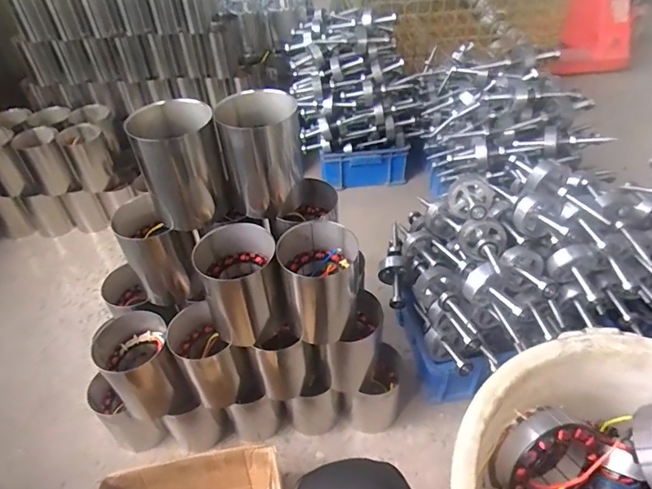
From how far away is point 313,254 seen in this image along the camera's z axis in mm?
758

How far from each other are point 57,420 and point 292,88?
105.2 centimetres

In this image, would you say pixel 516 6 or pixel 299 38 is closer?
pixel 299 38

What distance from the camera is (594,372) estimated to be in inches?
21.84

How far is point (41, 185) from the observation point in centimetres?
137.4

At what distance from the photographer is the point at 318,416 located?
37.14 inches

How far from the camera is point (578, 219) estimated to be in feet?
2.608

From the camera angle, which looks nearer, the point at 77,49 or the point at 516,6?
the point at 77,49

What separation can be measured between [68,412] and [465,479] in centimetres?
88.6

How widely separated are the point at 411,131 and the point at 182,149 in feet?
3.160

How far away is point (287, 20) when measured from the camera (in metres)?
1.598

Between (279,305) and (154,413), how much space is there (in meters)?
0.335

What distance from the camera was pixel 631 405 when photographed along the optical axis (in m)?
0.578

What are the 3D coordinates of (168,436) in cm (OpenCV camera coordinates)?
(-33.0, 40.3, 96.2)

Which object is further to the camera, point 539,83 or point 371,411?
point 539,83

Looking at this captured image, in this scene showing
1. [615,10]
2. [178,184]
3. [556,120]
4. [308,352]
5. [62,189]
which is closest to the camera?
[178,184]

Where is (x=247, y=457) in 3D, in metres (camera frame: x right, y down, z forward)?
(-0.135, 0.367, 0.791)

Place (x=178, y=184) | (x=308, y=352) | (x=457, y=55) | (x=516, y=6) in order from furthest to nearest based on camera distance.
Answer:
1. (x=516, y=6)
2. (x=457, y=55)
3. (x=308, y=352)
4. (x=178, y=184)

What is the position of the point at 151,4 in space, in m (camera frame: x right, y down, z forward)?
(-0.477, -0.656, 1.256)

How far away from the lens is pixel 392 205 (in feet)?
5.235

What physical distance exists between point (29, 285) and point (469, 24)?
189.6 centimetres

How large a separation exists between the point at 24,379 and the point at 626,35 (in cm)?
260.3

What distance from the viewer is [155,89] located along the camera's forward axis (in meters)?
1.392
